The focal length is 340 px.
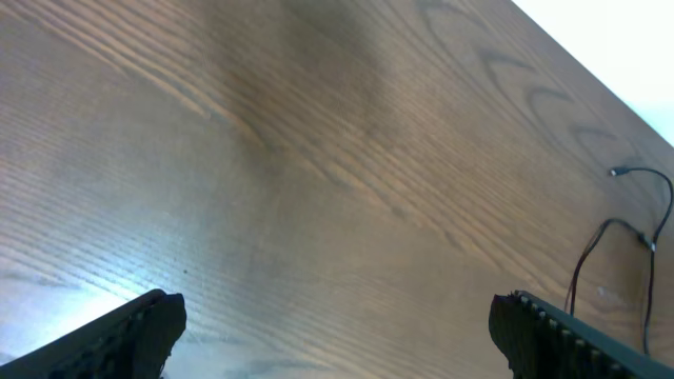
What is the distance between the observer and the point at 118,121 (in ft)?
0.98

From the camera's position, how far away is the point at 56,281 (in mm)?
281

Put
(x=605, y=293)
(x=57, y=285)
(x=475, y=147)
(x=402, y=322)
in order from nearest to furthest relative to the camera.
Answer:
(x=57, y=285)
(x=402, y=322)
(x=475, y=147)
(x=605, y=293)

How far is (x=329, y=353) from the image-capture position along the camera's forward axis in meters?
0.37

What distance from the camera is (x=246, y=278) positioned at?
337mm

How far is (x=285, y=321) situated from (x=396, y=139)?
0.772 feet

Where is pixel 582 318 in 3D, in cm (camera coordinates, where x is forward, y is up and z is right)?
(51.6, -19.6, 37.1)

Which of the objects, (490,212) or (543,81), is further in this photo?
(543,81)

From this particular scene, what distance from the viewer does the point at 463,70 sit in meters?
0.44

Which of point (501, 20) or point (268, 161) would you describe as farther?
point (501, 20)

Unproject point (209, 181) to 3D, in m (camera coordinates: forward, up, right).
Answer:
(0.326, 0.008, -0.124)

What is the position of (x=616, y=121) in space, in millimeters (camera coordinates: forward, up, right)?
(558, 113, 457)

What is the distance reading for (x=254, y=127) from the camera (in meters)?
0.34

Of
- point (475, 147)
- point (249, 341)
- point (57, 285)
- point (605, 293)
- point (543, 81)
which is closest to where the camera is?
point (57, 285)

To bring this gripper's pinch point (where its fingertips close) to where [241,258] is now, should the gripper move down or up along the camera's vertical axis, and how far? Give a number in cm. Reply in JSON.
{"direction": "down", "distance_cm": 3.3}

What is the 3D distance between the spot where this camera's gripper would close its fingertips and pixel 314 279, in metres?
0.28

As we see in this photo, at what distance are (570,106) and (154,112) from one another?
0.56 meters

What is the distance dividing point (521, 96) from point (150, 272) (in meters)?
0.51

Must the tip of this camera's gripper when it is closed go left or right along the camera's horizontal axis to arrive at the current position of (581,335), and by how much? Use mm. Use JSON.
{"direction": "right", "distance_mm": 50}

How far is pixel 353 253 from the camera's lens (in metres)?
0.38

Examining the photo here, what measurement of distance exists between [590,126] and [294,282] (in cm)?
51.5

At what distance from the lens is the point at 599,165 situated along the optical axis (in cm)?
53.9

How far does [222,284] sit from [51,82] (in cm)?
22.6

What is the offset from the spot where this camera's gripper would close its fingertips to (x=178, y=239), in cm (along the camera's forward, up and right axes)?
(22.0, -1.2, -14.8)

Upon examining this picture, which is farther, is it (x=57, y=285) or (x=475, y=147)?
(x=475, y=147)

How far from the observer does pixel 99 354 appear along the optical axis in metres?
0.07

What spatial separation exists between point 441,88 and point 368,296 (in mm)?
268
